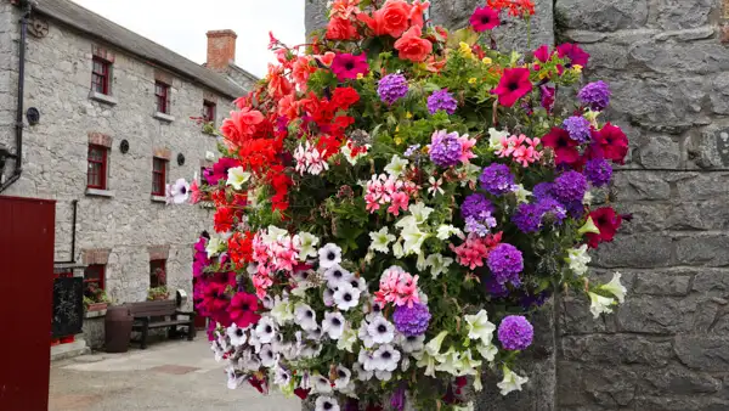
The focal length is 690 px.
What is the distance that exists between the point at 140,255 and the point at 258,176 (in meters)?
14.2

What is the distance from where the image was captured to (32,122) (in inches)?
487

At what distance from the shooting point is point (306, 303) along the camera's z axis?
2109 millimetres

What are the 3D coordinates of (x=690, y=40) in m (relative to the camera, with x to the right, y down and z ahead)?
(1.59, -0.80, 3.36)

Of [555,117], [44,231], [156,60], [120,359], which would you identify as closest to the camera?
[555,117]

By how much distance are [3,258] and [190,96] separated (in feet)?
41.7

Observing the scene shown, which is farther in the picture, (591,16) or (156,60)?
(156,60)

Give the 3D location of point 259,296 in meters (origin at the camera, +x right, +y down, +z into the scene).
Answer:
(-0.32, 0.28, 2.11)

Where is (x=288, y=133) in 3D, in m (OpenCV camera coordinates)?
(-0.25, -0.24, 2.27)

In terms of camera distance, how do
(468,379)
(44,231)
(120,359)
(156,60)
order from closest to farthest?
(468,379) → (44,231) → (120,359) → (156,60)

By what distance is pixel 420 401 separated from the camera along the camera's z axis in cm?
212

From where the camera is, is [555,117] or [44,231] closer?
[555,117]

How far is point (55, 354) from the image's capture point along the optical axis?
1199cm

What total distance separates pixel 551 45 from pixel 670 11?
0.73m

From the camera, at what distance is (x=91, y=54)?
46.2ft

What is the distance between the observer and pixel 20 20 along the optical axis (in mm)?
12156

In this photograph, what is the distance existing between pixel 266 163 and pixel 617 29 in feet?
6.93

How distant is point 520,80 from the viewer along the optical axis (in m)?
2.05

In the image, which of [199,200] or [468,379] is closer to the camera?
[199,200]

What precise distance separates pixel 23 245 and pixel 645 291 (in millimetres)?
4957

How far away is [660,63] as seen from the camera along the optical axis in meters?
3.36

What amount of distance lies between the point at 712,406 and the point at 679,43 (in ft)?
5.78

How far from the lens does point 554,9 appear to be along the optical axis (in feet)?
11.0
